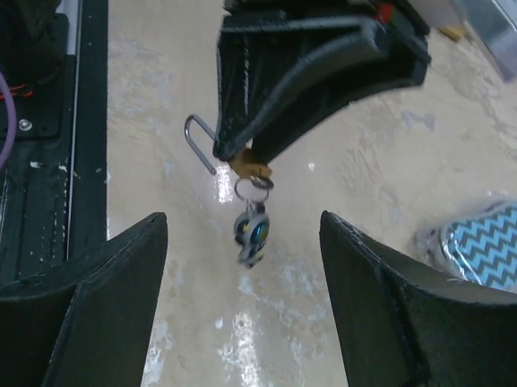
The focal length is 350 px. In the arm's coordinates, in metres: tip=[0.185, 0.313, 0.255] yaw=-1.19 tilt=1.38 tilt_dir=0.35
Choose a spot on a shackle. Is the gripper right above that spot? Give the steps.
Shackle: pixel (196, 141)
Going straight down, the gripper lands at: (204, 306)
Offset right in the image ≈ -0.021 m
Offset up in the image ≈ 0.196 m
Image right, in the arm's axes = (cos(yaw), sin(yaw)) = (cos(-1.19), sin(-1.19)) = (0.372, -0.928)
Image up, in the arm's axes = (-sin(yaw), cos(yaw)) = (0.928, 0.372)
Move = offset right × image right + offset up × image up = -0.021 × (0.372, -0.928) + 0.196 × (0.928, 0.372) = (0.174, 0.092) m
New position = tip + move = (0.185, 0.313) + (0.174, 0.092) = (0.359, 0.405) m
Length of the move = √(0.174² + 0.092²) = 0.197 m
Lined up (within 0.02 m)? 0.197 ≥ 0.02, so no
